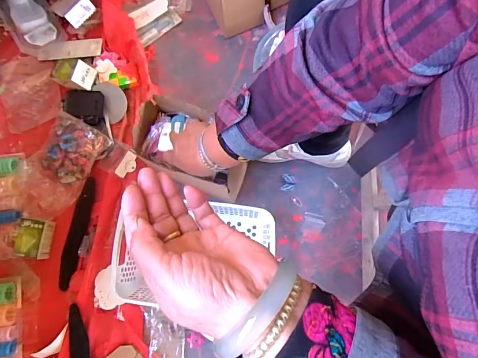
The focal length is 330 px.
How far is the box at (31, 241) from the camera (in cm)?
68.5
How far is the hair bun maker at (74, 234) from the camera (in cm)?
70.4
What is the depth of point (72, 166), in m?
0.707
